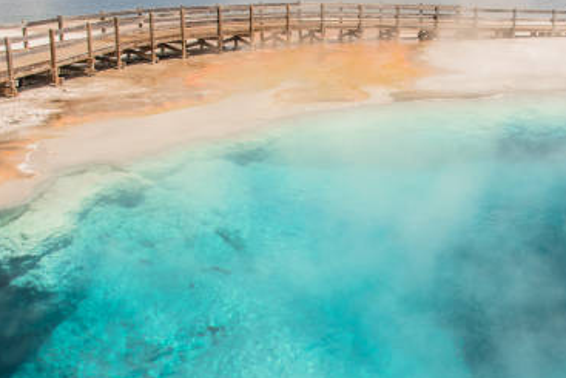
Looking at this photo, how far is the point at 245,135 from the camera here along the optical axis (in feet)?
56.7

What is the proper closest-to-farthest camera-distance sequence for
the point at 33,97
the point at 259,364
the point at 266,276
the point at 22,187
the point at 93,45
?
1. the point at 259,364
2. the point at 266,276
3. the point at 22,187
4. the point at 33,97
5. the point at 93,45

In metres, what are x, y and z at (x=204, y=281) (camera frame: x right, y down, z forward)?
(-1.21, 1.43, 11.00)

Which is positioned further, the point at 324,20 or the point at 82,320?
the point at 324,20

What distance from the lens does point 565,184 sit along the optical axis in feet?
47.3

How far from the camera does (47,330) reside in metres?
9.68

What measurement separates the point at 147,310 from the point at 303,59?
60.5 feet

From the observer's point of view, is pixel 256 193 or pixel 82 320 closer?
pixel 82 320

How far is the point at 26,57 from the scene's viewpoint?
22945mm

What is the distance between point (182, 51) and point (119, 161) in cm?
1301

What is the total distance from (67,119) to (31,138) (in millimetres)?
1677

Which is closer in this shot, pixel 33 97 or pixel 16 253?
pixel 16 253

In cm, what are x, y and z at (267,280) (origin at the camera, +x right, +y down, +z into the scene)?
(-23, 143, 1108)

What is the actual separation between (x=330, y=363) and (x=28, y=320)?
4171 mm

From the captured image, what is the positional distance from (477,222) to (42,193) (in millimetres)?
8222

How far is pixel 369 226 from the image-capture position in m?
12.8

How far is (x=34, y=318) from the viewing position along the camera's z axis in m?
9.93

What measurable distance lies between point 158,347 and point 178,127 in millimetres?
9142

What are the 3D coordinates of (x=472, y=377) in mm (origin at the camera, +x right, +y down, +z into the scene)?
(2389, 2365, 8667)

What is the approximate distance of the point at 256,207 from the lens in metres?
13.6

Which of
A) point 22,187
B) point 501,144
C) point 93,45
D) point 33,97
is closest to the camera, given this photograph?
point 22,187

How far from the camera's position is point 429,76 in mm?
23481

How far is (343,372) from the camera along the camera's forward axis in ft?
29.4
